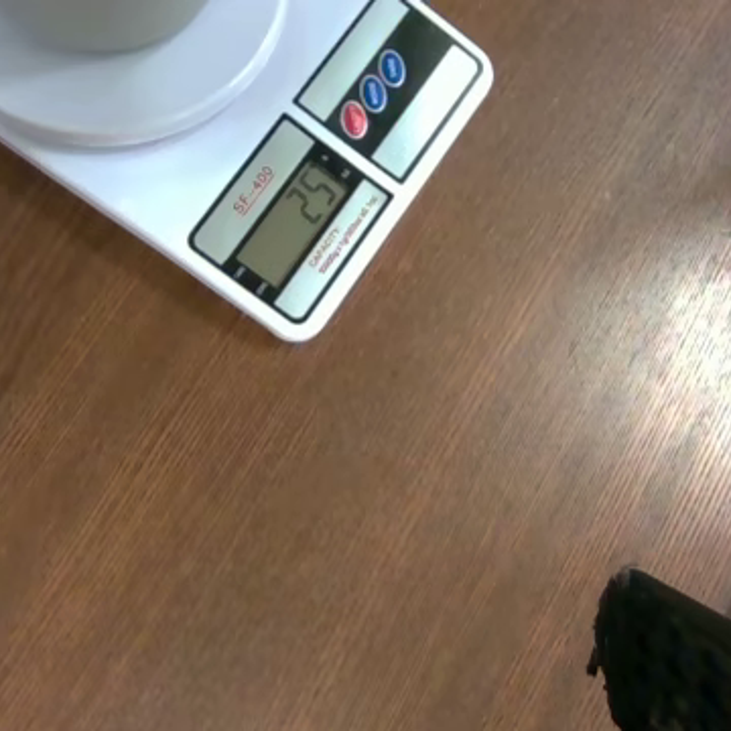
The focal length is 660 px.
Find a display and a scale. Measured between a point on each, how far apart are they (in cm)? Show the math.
Display: pixel (311, 200), depth ≈ 26.5 cm
Scale: pixel (252, 139), depth ≈ 26.3 cm
Offset across the image ≈ 3.4 cm
Depth offset = 26.5 − 26.3 = 0.2 cm
Total distance = √(offset across the image² + depth offset²) = √(3.4² + 0.2²) = 3.4 cm
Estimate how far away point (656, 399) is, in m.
0.281
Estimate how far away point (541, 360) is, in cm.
28.0
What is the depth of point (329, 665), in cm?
25.5
